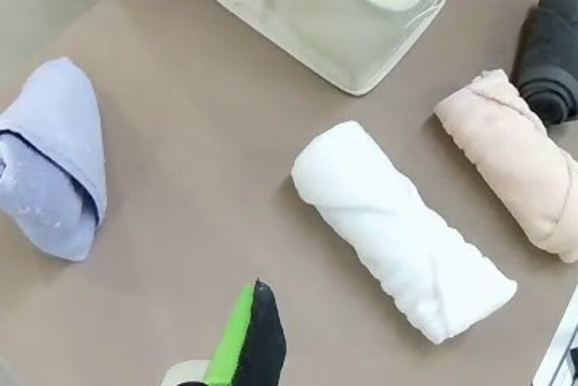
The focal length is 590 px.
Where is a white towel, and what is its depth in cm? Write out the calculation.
Position in the image: (434, 273)
Edges: (308, 147), (480, 319)
Size in the image = sqrt((480 - 308)**2 + (319 - 147)**2) = 243 px
True size ~ 20.6 cm
Depth = focal length * true size / size in the image = 590 * 20.6 / 243 = 50.0 cm
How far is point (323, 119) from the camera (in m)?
0.60
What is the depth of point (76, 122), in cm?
44.5
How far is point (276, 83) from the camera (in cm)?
60.3
